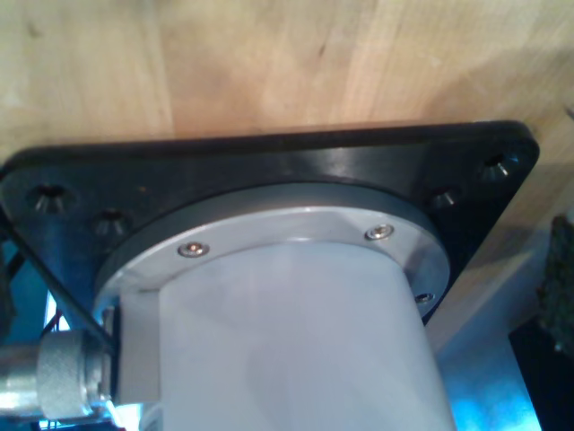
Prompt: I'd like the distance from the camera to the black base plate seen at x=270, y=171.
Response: Somewhere near 13.6 cm.

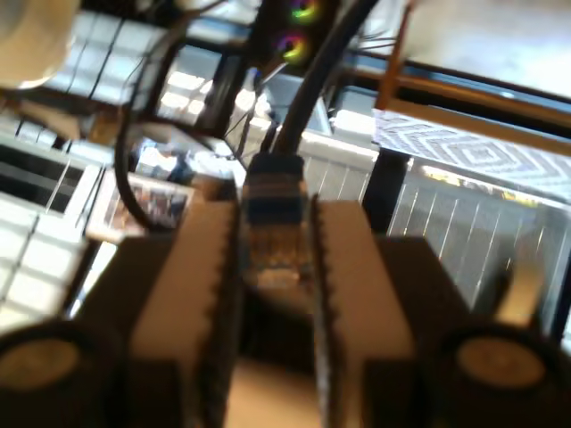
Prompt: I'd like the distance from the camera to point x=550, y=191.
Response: Somewhere near 215.3 cm.

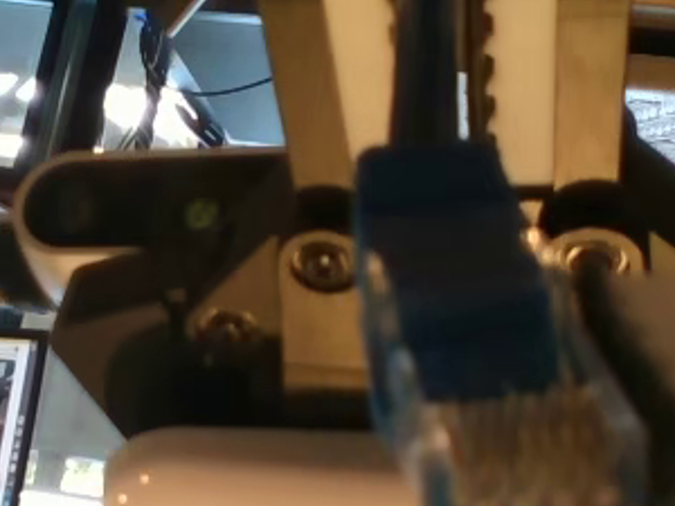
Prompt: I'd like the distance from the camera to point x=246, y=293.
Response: Somewhere near 16.5 cm.

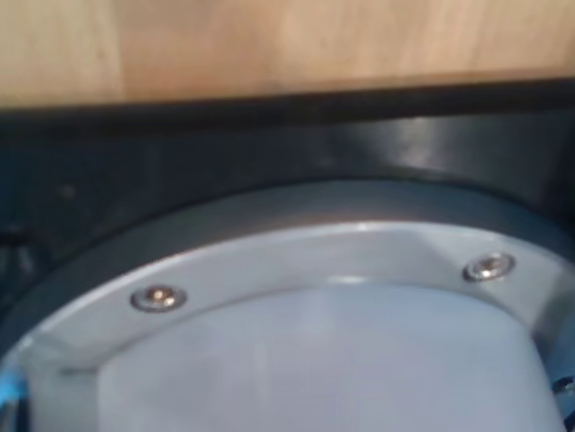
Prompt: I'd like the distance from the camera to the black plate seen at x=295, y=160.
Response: Somewhere near 13.7 cm.

